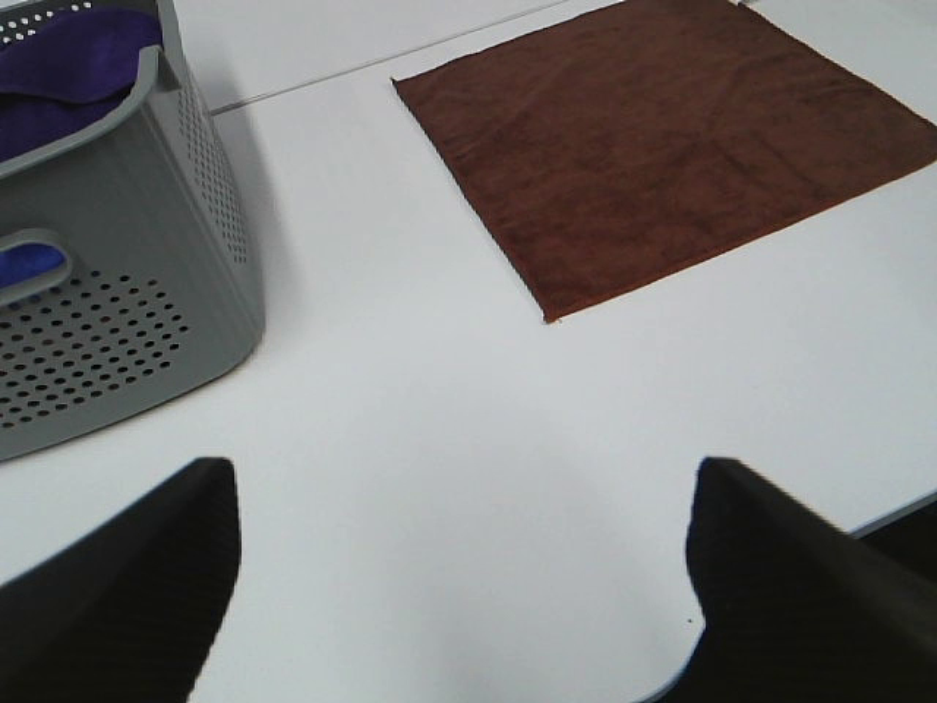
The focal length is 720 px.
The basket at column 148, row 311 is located 334 millimeters from the end effector's fingertips.
